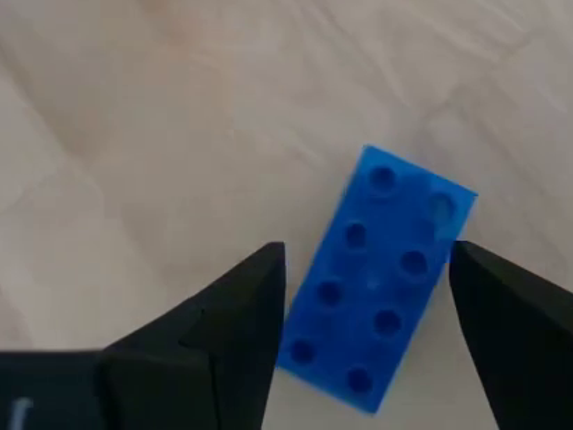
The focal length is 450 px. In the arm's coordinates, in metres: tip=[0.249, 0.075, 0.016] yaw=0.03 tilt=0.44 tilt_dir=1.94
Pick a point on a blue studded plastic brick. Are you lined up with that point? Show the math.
Blue studded plastic brick: at (395, 228)
Where the gripper would land: (370, 255)
Offset right in the image: about 0.006 m
Offset up in the image: about 0.007 m
Image right, in the arm's axes = (cos(yaw), sin(yaw)) = (cos(0.03), sin(0.03)) = (1.000, 0.030)
Image up, in the arm's axes = (-sin(yaw), cos(yaw)) = (-0.030, 1.000)
Move = offset right * image right + offset up * image up = 0.006 * (1.000, 0.030) + 0.007 * (-0.030, 1.000) = (0.006, 0.007) m
New position = tip + move = (0.249, 0.075) + (0.006, 0.007) = (0.255, 0.082) m
Distance to move = sqrt(0.006^2 + 0.007^2) = 0.009 m
Lined up (within 0.02 m)? 0.009 < 0.02, so yes
